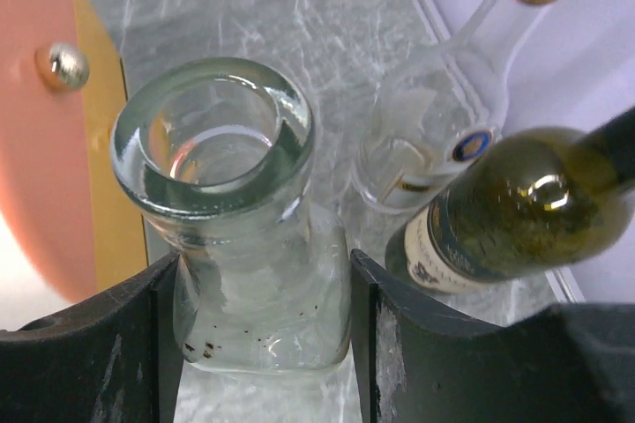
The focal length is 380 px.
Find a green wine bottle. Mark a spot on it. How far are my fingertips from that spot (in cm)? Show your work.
Where the fingertips would meet: pixel (271, 258), depth ≈ 14.9 cm
Green wine bottle: pixel (533, 211), depth ≈ 17.9 cm
Forward = object depth − fingertip depth = 17.9 − 14.9 = 3.0 cm
Right of the fingertips ≈ 12.2 cm
Down from the fingertips ≈ -1.8 cm
Straight-line distance = √(forward² + right² + down²) = √(3.0² + 12.2² + (-1.8)²) = 12.7 cm
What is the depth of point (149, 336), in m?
0.099
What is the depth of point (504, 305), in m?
0.361
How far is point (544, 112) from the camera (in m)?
0.395
